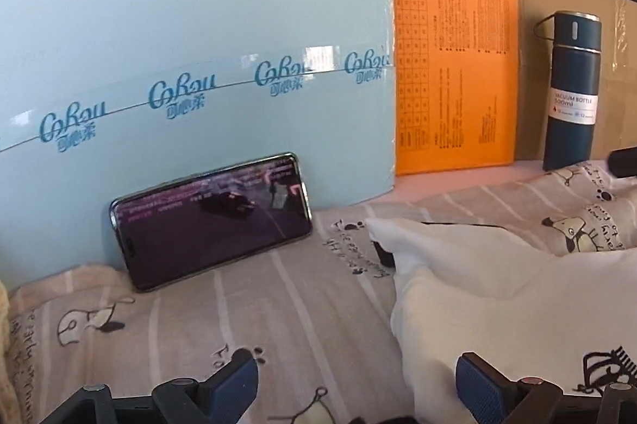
Suppose the picture is mirrored top-to-bottom. Is the glossy black phone then to the right or left of the tall cylindrical teal bottle at column 572, row 90? Answer: left
Which way, right or left in the camera's view, would the glossy black phone move if kicked on the side turned away from the tall cylindrical teal bottle at column 572, row 90? Answer: right
In standard image coordinates, where y grows downward, which of the glossy black phone or the tall cylindrical teal bottle at column 572, row 90 has the larger y value? Answer: the glossy black phone
In which direction, right or left, would the flat pale-blue box at column 156, row 52 travel across the frame if it were taken away from the middle? Answer: left
